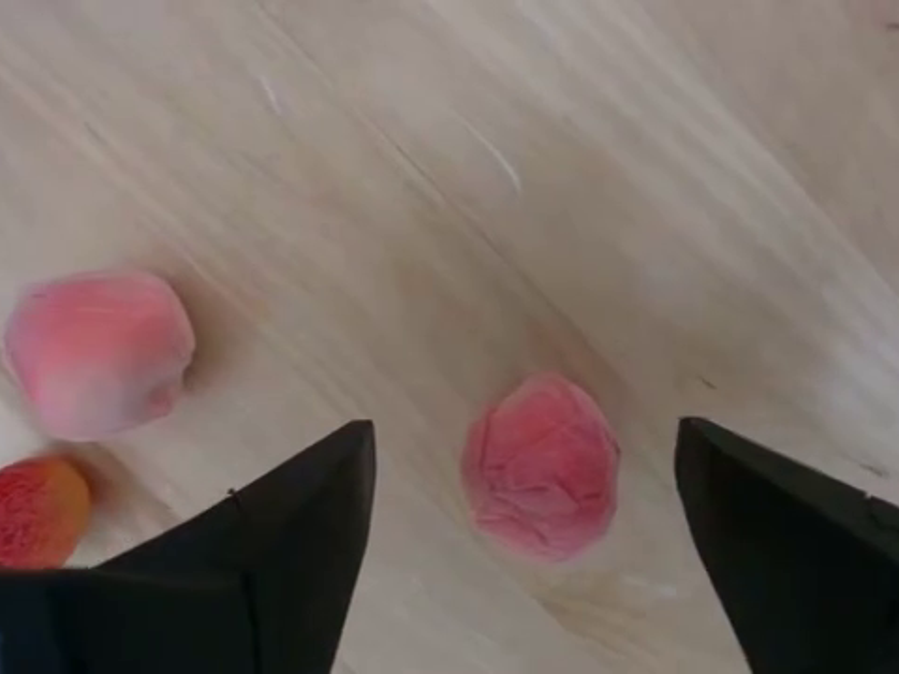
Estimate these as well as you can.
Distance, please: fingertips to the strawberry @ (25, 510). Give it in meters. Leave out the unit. 0.104
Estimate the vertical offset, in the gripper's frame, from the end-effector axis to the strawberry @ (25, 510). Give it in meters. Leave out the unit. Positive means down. 0.021
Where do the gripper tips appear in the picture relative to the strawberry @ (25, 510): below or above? above
